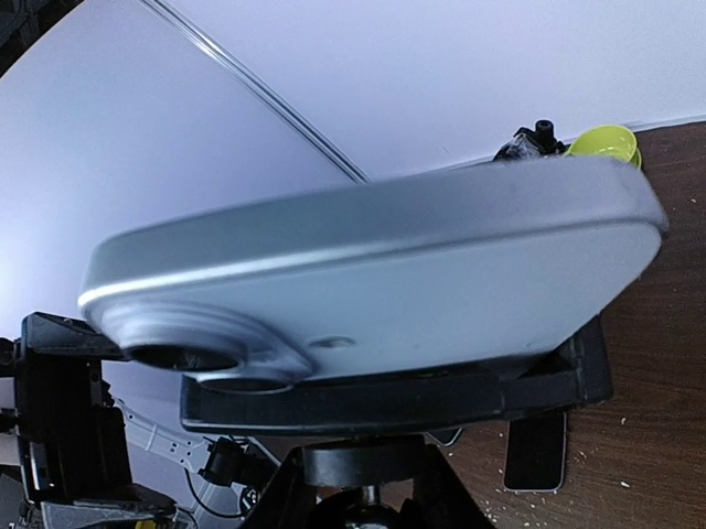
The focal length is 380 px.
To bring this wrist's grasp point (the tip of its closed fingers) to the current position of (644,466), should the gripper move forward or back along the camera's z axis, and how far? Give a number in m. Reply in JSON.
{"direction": "forward", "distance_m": 0.162}

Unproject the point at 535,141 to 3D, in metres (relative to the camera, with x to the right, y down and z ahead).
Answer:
(0.152, -0.104, 0.287)

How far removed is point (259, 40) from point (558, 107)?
2.146ft

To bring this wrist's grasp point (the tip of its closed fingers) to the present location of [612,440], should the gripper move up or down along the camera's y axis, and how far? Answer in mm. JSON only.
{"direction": "down", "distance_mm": 131}

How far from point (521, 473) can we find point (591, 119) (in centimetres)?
56.7

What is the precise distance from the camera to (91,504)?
123mm

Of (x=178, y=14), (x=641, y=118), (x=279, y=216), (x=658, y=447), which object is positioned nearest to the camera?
(x=279, y=216)

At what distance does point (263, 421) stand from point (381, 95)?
0.782 metres

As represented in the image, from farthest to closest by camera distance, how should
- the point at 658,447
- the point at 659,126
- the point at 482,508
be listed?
1. the point at 659,126
2. the point at 482,508
3. the point at 658,447

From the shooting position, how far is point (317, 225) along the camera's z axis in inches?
1.57

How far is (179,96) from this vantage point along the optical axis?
2.475ft

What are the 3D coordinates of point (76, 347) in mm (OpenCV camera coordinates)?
(-135, 41, 141)

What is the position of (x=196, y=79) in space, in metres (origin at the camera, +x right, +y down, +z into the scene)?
(-0.393, -0.443, 0.779)

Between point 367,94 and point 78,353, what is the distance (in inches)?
29.91

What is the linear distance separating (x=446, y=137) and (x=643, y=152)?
1.376 feet

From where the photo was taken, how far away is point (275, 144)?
912 mm

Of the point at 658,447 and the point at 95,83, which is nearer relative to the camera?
the point at 658,447

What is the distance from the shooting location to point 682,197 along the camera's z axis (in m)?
0.364

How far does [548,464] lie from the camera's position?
0.328 meters

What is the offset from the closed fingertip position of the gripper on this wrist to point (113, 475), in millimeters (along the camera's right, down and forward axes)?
(-147, 72, 71)

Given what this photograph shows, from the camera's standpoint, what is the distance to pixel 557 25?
1.411ft

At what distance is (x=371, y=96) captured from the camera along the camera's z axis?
76.2cm

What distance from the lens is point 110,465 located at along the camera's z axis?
0.165 meters

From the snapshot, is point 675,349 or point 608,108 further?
point 608,108

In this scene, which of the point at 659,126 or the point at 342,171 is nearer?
the point at 659,126

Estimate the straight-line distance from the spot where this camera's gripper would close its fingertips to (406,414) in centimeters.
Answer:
3.4

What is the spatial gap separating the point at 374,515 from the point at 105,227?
2.648ft
